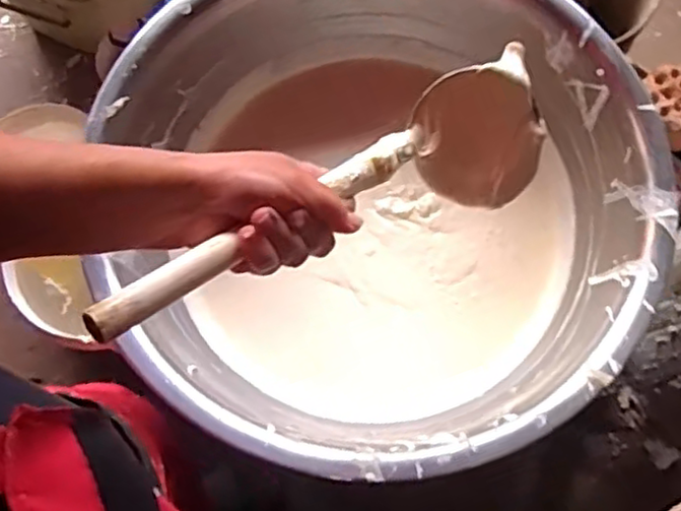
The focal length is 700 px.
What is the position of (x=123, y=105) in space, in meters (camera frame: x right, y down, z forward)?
(-0.221, -0.154, 0.703)

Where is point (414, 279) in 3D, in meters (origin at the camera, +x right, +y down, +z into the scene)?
(0.084, 0.026, 0.794)

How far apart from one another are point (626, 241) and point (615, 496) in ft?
2.496

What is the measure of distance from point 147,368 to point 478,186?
31.7cm

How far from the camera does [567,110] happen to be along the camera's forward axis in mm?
786

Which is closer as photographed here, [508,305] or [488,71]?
[488,71]

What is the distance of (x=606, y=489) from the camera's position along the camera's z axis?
4.178 ft

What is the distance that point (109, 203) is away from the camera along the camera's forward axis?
40.8 centimetres

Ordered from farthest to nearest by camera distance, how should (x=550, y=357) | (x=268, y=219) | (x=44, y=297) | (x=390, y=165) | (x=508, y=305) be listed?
(x=44, y=297), (x=508, y=305), (x=550, y=357), (x=390, y=165), (x=268, y=219)

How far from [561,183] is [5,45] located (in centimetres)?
136.8

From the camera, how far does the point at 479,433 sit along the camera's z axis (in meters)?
0.602

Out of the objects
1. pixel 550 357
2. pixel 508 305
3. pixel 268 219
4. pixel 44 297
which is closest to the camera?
pixel 268 219

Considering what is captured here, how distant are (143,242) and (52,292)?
60.2 cm

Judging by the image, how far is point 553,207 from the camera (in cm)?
80.7

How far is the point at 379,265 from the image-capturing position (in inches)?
31.23

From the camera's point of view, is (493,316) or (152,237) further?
(493,316)

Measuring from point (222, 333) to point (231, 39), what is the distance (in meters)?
0.342

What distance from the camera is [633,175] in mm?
697

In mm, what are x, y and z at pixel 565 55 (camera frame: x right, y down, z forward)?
(244, -217, 739)

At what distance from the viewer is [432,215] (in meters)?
0.812

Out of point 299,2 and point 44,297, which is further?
point 44,297

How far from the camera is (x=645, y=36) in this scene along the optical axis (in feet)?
5.084

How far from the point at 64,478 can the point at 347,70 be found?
664 millimetres
